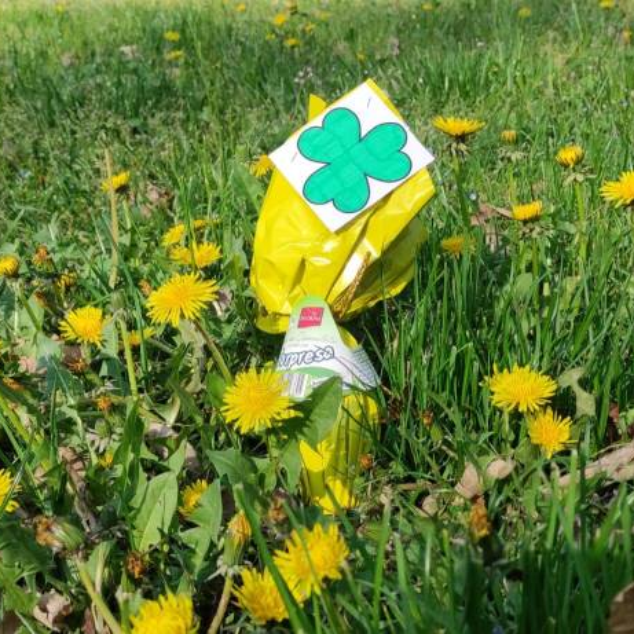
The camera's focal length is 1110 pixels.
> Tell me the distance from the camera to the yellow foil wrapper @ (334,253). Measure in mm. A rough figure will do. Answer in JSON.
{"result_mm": 601}
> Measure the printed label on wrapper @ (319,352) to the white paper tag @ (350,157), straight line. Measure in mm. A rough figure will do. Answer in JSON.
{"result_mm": 111}
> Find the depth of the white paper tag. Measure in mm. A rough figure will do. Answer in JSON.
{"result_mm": 609}
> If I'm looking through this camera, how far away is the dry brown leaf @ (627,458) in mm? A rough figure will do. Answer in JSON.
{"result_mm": 578}
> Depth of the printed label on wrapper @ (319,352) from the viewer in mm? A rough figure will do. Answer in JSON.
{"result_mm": 584}
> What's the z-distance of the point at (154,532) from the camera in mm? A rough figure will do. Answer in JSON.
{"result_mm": 532}
